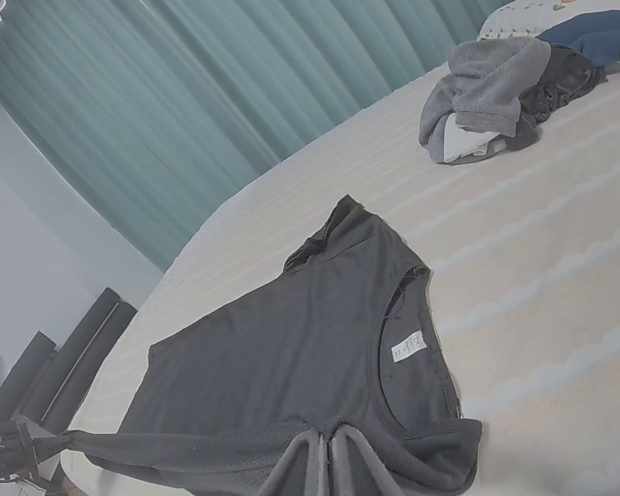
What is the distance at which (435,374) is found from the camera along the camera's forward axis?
0.648 ft

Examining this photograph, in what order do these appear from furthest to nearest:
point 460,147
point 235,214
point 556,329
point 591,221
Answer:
point 235,214 > point 460,147 > point 591,221 > point 556,329

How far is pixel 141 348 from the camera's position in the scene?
0.745m

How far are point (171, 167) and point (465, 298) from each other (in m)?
2.140

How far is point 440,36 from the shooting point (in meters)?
1.236

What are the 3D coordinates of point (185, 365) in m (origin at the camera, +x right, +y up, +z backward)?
(-0.218, -0.200, -0.466)

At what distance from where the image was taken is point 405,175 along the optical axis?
49.0 cm

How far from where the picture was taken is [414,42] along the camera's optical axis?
1.278 m

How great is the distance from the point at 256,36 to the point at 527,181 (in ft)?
5.238

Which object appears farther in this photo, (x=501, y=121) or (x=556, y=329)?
(x=501, y=121)

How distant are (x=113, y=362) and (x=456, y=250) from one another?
3.368ft

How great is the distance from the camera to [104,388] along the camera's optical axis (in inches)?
27.87

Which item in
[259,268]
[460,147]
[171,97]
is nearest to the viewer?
[460,147]

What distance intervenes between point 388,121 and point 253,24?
3.569ft

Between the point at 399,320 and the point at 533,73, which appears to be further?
the point at 533,73

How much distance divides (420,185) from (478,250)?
0.193 meters

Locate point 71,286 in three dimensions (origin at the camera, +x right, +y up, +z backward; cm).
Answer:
(-190.7, -26.3, -196.0)

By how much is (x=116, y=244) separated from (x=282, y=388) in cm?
268.0

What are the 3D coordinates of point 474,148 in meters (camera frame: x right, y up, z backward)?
(0.227, 0.142, -0.370)

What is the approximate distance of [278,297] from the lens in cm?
44.2

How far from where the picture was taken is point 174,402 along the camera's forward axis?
15.72 inches

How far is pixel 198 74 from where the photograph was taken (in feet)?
5.084

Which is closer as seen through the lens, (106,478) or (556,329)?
(556,329)
